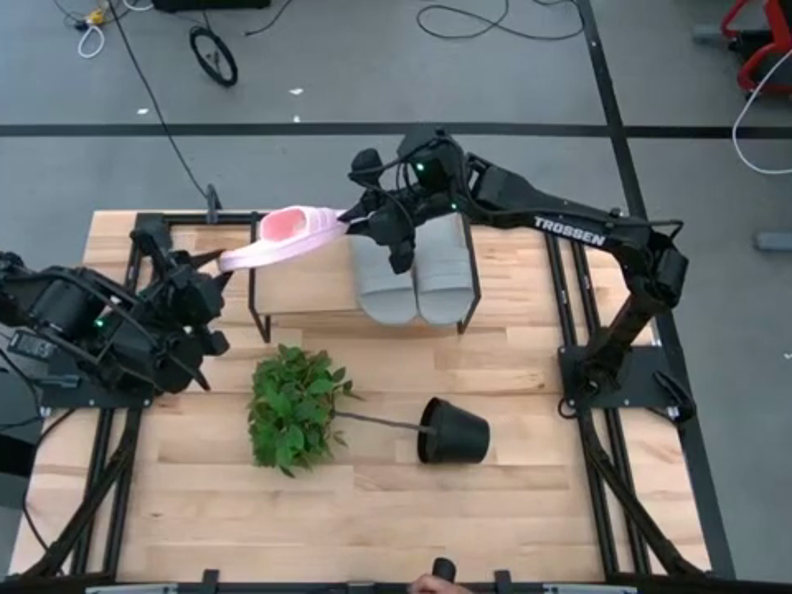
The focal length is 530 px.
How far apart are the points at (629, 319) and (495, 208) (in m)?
0.288
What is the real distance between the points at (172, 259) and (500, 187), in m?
0.430
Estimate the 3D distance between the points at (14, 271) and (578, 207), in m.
0.676
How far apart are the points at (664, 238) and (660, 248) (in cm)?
2.6
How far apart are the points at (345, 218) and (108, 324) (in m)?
0.397
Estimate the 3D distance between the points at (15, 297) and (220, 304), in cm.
20.4
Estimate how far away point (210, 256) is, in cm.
67.4
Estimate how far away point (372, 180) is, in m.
0.752
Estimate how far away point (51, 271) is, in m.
0.530
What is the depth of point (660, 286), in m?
0.678
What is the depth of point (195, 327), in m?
0.661
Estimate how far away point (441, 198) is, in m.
0.742
